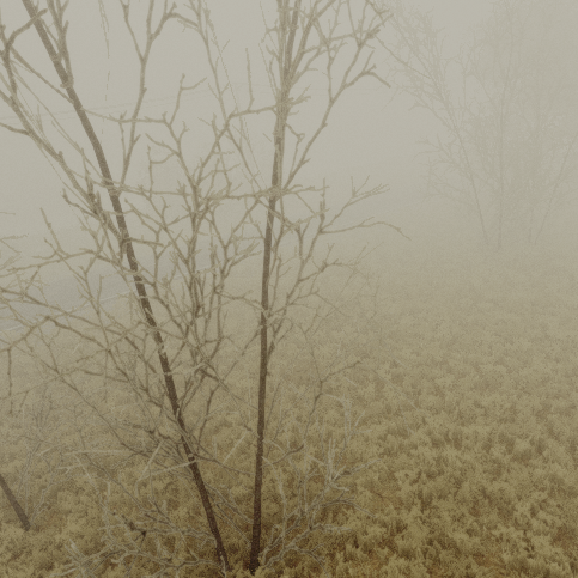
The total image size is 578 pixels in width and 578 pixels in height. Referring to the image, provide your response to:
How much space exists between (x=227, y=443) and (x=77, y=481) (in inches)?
135

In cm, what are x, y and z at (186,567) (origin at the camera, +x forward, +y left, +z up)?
(736, 189, -518)

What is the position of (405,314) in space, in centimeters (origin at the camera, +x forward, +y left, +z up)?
(1473, -456, -98)

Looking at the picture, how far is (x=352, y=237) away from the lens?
23.9 metres

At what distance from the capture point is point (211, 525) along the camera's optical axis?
6.56 metres

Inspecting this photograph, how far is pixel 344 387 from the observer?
11317 mm

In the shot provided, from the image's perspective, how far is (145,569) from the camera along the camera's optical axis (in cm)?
747

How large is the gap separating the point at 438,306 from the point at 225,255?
37.4 ft

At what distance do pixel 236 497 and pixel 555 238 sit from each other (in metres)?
19.5

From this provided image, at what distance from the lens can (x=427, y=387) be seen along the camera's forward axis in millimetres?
10446

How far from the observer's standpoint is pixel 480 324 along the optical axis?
42.7 ft

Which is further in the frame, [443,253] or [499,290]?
[443,253]

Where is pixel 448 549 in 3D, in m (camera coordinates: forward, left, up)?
(6.66, -2.81, -4.58)

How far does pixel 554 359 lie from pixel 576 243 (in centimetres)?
1103

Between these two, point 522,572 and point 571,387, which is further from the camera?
point 571,387

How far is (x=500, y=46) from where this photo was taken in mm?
25399

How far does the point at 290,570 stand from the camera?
663 centimetres

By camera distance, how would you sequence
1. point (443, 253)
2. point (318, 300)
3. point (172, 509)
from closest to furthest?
point (172, 509)
point (318, 300)
point (443, 253)

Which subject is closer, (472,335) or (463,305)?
(472,335)

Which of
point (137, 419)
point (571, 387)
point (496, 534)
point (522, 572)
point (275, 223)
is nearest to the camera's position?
point (522, 572)
